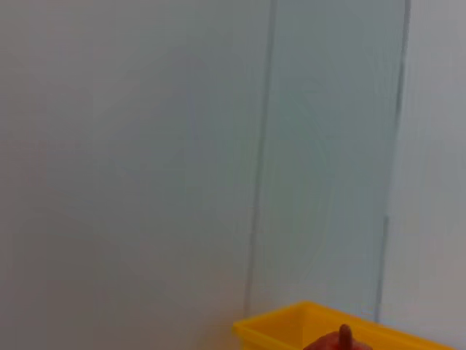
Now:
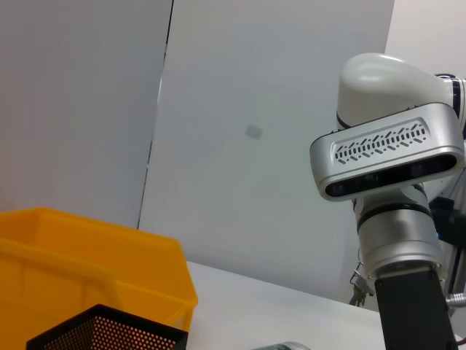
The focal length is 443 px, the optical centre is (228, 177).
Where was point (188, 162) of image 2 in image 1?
[430, 237]
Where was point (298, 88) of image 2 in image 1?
out of view
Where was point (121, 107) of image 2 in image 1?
[357, 186]
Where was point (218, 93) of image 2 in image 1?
[461, 160]
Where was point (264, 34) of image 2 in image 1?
out of view
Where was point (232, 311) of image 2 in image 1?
out of view
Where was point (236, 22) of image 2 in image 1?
out of view
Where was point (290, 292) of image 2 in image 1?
out of view
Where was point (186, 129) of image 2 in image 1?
[423, 201]
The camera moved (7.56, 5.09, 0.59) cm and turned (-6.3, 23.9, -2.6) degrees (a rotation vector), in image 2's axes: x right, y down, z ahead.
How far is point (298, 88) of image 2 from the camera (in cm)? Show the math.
Match in image 1: out of view, so can't triangulate
Depth by eye: about 80.4 cm
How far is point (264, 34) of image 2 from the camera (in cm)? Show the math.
Match in image 1: out of view, so can't triangulate
Depth by eye: about 81.2 cm
